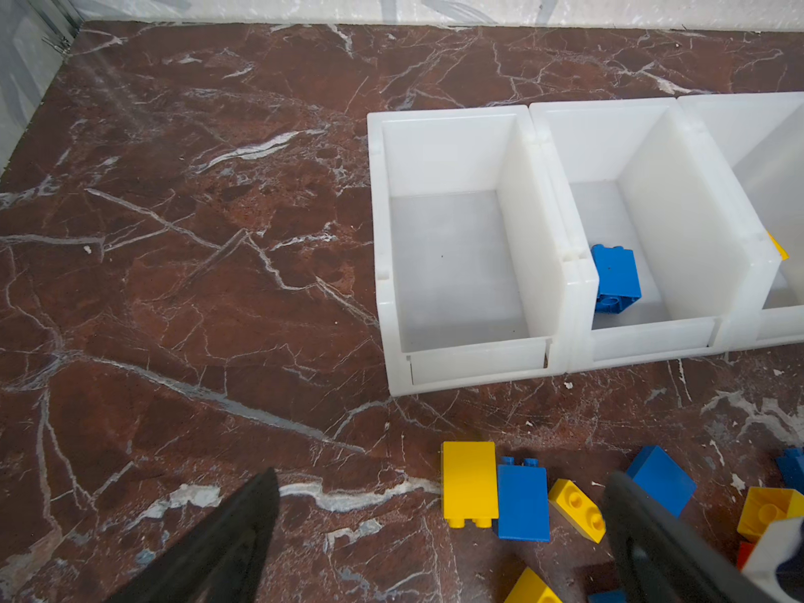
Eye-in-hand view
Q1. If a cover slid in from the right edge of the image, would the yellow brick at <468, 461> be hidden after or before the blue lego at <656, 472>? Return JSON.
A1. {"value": "after"}

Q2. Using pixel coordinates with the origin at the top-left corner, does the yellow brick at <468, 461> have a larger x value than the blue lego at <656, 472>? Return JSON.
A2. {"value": "no"}

